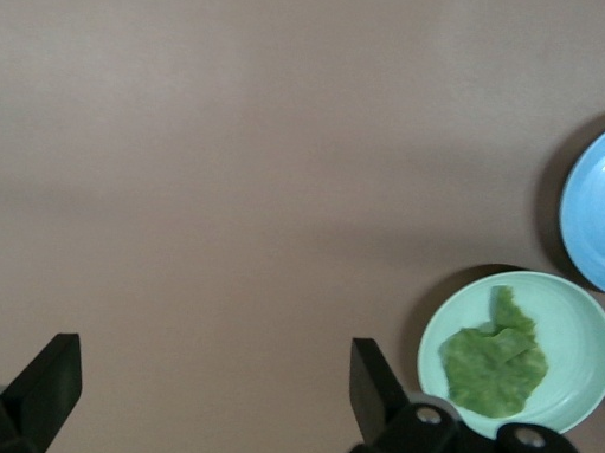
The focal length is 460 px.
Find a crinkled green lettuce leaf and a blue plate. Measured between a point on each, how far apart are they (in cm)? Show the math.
Crinkled green lettuce leaf: at (495, 362), depth: about 49.2 cm
Blue plate: at (590, 208), depth: about 46.6 cm
Difference across the image: about 18.7 cm
Depth difference = 49.2 - 46.6 = 2.6 cm
Distance = sqrt(difference across the image^2 + depth difference^2) = sqrt(18.7^2 + 2.6^2) = 18.9 cm
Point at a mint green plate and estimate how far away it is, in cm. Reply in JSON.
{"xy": [574, 329], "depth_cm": 48.4}
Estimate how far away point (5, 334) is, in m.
0.545
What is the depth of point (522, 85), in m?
0.459
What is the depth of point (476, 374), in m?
0.501
